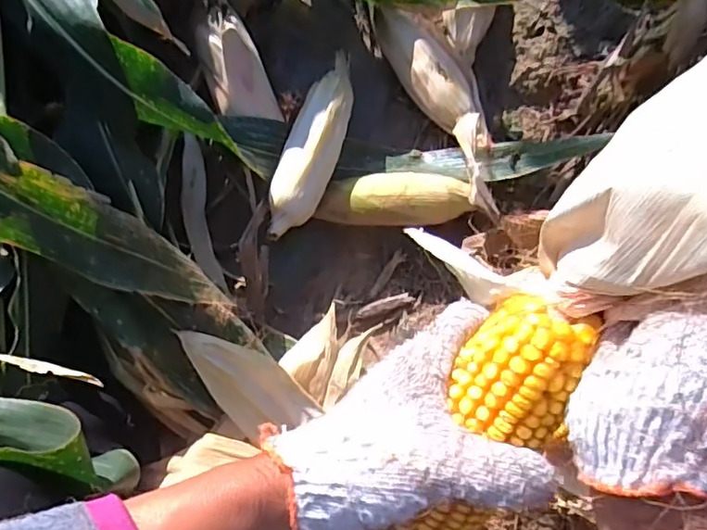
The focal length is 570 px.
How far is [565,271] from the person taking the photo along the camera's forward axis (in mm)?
258

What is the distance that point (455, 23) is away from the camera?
2.591 ft

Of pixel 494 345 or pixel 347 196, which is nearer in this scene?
pixel 494 345

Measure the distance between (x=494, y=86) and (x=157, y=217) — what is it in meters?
0.50

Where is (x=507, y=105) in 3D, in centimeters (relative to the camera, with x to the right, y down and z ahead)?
(20.9, -21.9, 80.6)

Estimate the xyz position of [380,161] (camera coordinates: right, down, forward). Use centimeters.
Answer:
(3.6, -14.1, 78.8)

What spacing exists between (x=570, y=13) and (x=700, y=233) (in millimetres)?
740

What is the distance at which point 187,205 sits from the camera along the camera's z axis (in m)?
0.73

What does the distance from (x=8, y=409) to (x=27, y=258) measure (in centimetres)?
22.4

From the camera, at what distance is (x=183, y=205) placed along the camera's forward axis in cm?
72.9

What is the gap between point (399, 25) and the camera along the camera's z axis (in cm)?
77.6

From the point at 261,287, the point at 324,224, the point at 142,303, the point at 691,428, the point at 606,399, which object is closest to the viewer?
the point at 691,428

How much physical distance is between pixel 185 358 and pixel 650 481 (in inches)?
18.36

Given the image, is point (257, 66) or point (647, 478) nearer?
point (647, 478)

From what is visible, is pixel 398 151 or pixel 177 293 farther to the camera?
pixel 398 151

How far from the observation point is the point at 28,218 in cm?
48.9

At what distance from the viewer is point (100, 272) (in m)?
0.52

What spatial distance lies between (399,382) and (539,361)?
0.200ft

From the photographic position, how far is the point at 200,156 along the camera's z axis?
2.433ft

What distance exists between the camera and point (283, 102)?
2.486 feet

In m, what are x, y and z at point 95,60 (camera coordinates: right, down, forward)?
(-0.262, -0.208, 0.565)

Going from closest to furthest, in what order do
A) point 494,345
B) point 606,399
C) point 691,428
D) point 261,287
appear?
point 691,428 → point 606,399 → point 494,345 → point 261,287

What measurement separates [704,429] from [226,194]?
65.1cm
